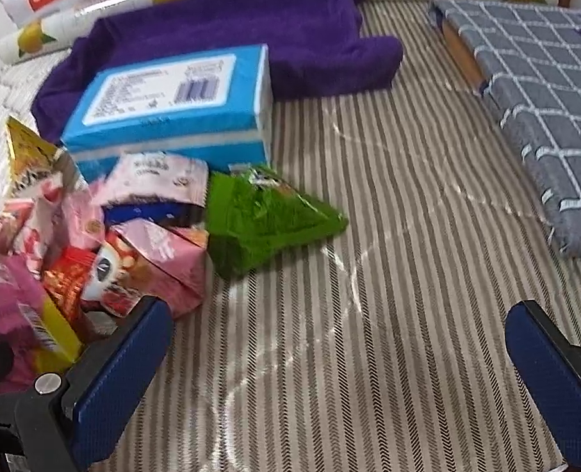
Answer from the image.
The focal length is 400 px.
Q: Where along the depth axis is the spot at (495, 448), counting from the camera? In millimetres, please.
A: roughly 161 mm
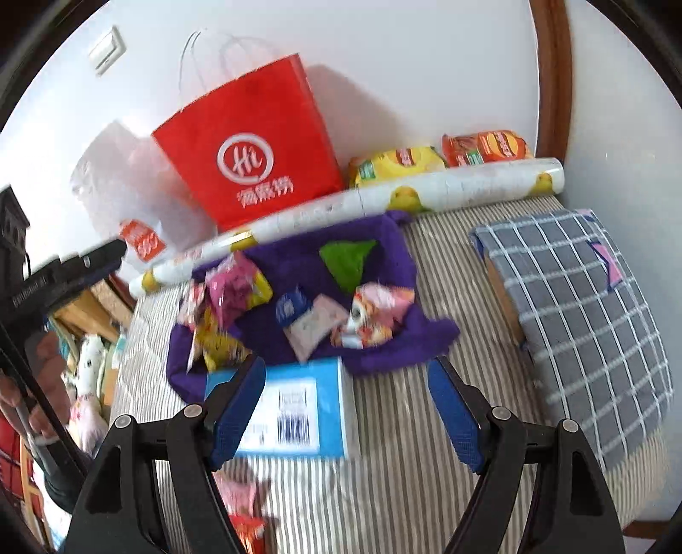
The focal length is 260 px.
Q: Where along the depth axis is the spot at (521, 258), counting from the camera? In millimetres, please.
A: roughly 253 mm
